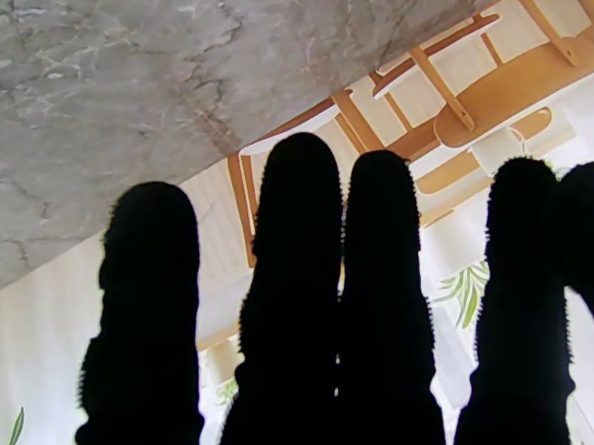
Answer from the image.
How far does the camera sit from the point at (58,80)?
0.319 m
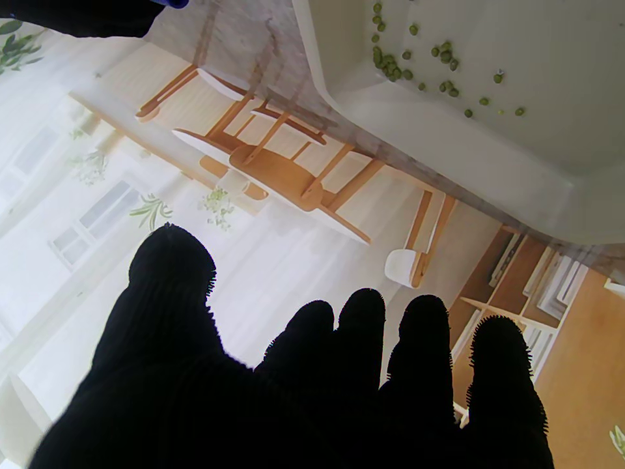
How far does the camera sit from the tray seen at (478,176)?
0.271 m
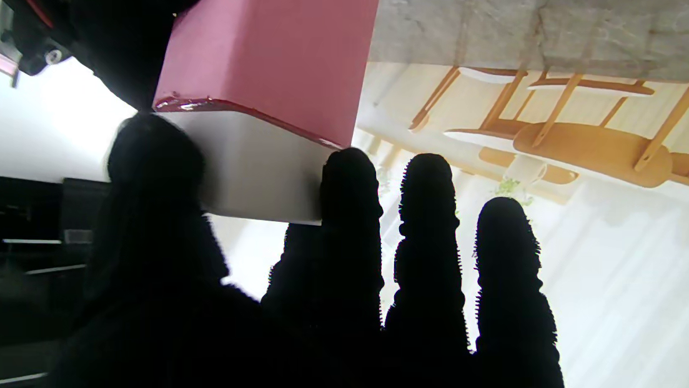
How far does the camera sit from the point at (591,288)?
0.321 m
